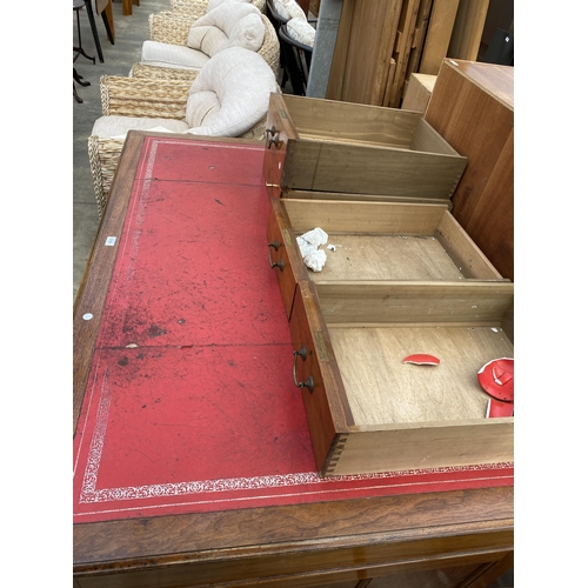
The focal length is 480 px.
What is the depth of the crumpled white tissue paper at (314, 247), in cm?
121.9
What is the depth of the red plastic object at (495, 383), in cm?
97.3
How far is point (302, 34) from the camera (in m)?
4.06
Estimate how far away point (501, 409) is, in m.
0.94
